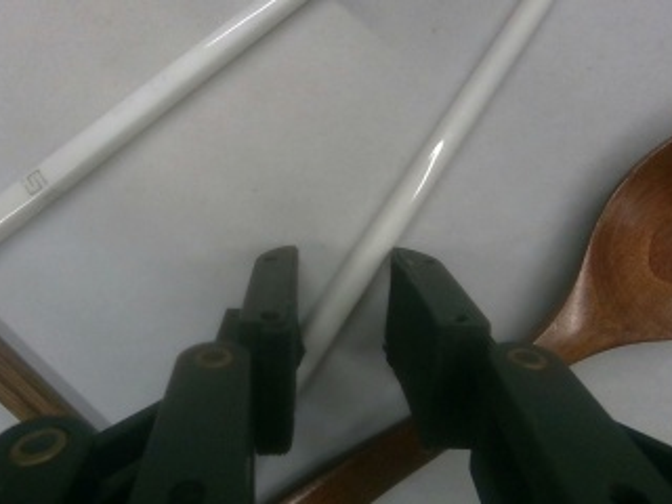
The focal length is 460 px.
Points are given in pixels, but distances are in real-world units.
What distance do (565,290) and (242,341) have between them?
7.5 centimetres

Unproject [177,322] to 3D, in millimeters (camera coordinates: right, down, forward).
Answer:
(-39, 17, 109)

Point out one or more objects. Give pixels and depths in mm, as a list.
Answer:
- wooden spoon [666, 246]: 108 mm

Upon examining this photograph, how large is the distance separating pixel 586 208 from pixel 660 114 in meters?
0.03

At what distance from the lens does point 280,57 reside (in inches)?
4.17

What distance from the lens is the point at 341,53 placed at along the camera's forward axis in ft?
0.35

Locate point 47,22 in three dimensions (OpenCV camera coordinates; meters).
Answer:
(-0.068, -0.054, 0.102)

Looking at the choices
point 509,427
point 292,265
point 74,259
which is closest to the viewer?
point 509,427

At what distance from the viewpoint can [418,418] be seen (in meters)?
0.08

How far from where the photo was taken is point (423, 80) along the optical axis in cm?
10.8

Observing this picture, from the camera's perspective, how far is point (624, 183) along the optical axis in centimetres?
10.2

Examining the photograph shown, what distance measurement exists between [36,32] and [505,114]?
0.367 ft

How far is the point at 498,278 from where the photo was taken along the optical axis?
11.3 centimetres

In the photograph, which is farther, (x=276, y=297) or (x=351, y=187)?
(x=351, y=187)

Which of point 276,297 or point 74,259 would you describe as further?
point 74,259

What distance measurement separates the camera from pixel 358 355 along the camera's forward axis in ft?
0.37

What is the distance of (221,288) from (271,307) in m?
0.04

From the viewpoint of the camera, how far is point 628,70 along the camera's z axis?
0.11m
